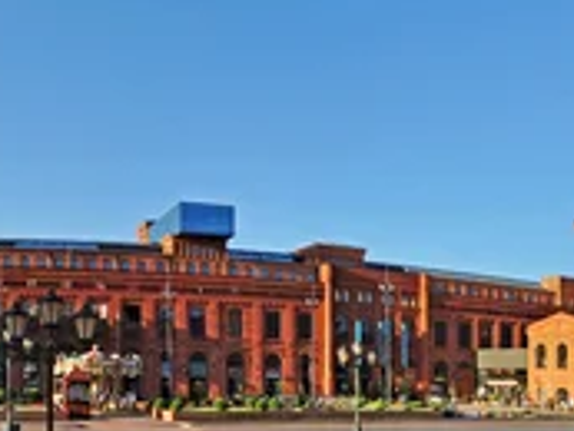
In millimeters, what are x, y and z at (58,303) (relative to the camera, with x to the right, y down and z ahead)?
(-4558, 1739, 17458)

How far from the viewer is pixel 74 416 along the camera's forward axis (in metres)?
44.8

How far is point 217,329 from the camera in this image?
233ft

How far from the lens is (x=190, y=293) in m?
70.5

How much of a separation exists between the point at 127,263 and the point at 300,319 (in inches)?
584

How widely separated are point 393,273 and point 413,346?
6.58 m

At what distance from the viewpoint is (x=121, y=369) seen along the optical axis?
52.2 meters

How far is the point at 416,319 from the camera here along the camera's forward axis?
81.7 m

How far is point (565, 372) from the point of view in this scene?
73.3 meters

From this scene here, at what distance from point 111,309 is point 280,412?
24.0m

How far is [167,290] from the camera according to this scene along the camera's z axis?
2720 inches

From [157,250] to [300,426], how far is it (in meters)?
34.6

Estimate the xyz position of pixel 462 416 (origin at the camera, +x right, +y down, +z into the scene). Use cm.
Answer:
(1047, 1240, 5719)

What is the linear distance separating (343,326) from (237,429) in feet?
121

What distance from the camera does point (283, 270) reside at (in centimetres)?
7625

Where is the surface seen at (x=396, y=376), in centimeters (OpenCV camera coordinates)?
(889, 1374, 7838)

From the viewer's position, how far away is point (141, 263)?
72.4 metres
